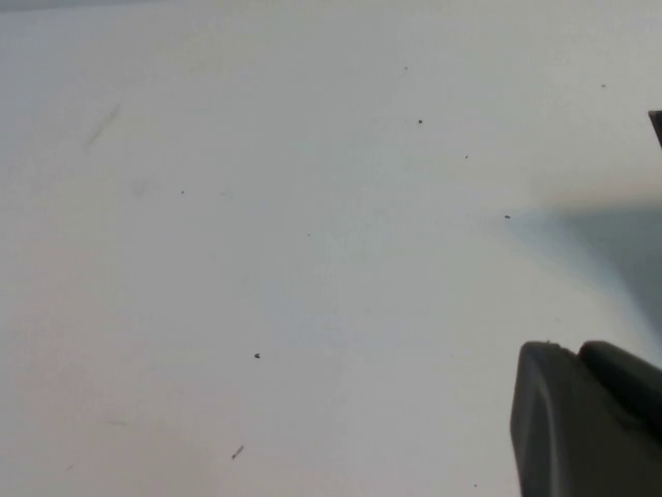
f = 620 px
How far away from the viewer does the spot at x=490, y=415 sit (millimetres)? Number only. 253
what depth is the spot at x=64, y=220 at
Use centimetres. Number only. 36.0
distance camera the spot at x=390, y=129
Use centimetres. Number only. 38.5
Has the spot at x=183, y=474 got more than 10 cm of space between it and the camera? yes
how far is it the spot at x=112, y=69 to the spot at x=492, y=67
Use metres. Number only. 0.277
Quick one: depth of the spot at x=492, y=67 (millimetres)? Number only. 420
